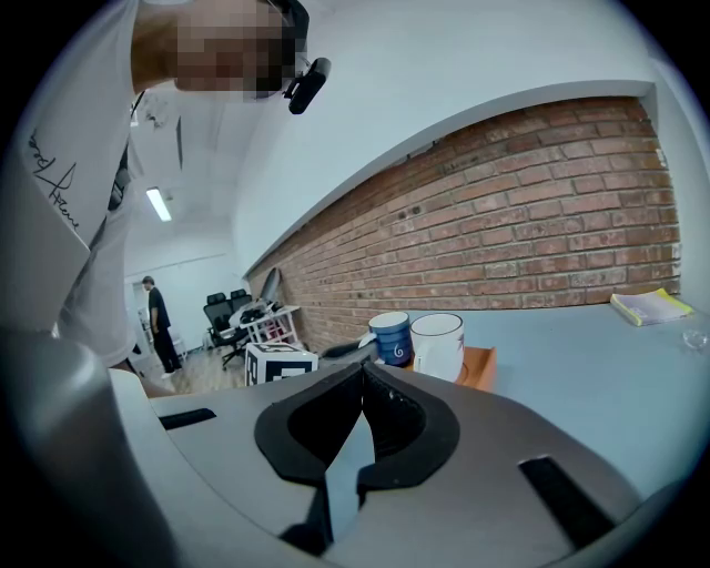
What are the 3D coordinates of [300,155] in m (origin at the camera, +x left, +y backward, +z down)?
(0.396, -0.889, -0.817)

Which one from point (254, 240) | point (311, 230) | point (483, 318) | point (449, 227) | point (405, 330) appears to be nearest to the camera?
point (405, 330)

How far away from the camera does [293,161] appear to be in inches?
37.65

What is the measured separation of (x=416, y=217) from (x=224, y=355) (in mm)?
3602

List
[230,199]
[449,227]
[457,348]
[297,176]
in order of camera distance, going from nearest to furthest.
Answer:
[457,348], [449,227], [297,176], [230,199]

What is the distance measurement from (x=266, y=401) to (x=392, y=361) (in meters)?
0.255

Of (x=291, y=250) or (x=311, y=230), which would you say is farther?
(x=291, y=250)

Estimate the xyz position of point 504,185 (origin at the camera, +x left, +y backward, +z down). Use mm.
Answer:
(-467, -403, -319)

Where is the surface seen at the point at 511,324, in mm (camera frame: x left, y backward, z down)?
(-460, -403, 127)

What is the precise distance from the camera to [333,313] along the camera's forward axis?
1258 millimetres

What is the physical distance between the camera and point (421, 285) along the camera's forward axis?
71.6 centimetres

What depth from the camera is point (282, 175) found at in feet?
3.611

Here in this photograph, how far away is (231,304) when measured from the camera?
106.57 inches

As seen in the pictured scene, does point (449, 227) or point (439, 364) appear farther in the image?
point (449, 227)

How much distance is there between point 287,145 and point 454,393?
151.4cm

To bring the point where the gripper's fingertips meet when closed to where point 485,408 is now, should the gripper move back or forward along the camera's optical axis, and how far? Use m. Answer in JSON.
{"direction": "back", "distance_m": 0.055}

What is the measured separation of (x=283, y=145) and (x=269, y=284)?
1442 millimetres

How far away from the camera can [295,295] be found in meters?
1.697

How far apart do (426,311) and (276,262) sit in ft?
5.904

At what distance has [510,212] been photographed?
414 mm

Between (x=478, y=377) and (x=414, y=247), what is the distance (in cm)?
57.9

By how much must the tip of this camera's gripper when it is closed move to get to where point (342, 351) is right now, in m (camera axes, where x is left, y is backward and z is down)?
(0.025, -0.158, 0.060)

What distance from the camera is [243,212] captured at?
7.233 feet

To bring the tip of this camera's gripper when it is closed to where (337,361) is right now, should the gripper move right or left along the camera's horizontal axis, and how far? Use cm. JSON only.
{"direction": "left", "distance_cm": 2.7}

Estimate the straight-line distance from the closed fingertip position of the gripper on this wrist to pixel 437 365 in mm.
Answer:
158

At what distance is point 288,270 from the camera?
167.6cm

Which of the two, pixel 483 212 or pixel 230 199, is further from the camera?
pixel 230 199
